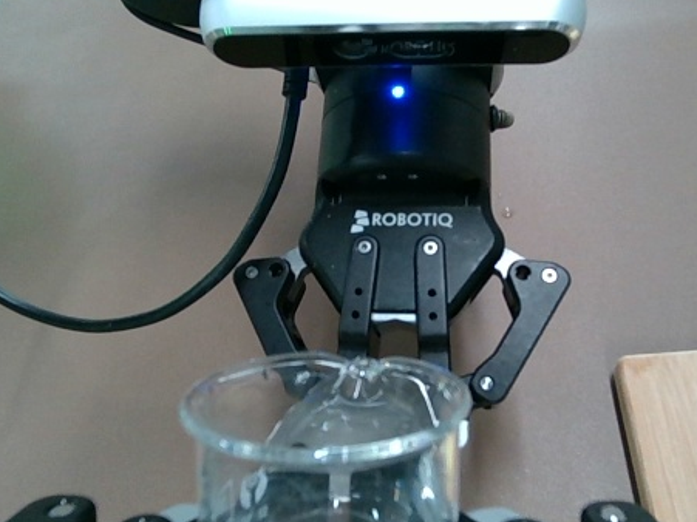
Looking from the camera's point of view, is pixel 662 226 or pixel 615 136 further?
pixel 615 136

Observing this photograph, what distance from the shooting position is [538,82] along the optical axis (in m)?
0.445

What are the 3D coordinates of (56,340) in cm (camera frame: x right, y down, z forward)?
(-19.4, 5.3, 41.1)

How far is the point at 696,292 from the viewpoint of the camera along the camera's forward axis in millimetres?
327

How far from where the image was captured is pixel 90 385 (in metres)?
0.386

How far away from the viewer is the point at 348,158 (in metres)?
0.210

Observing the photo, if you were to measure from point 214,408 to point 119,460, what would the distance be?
0.263 metres

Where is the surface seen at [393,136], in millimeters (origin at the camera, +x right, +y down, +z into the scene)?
(16, -43, 205)

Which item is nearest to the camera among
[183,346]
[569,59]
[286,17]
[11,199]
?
[286,17]

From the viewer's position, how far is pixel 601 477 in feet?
0.943

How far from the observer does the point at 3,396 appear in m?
0.396

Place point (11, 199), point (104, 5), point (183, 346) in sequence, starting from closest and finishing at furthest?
point (183, 346) < point (11, 199) < point (104, 5)

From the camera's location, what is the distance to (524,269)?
0.215m

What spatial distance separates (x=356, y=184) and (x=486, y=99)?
60 mm

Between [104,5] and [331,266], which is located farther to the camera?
[104,5]

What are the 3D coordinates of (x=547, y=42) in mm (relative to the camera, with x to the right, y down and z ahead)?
(52, -57, 153)

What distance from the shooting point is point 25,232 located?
0.477 metres

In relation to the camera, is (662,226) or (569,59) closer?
(662,226)

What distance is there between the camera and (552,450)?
300 mm

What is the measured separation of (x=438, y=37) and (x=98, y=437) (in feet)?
1.038

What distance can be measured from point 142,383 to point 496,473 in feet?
0.717

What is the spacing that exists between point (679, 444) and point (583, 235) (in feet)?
0.459

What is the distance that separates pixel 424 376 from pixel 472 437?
18.4cm
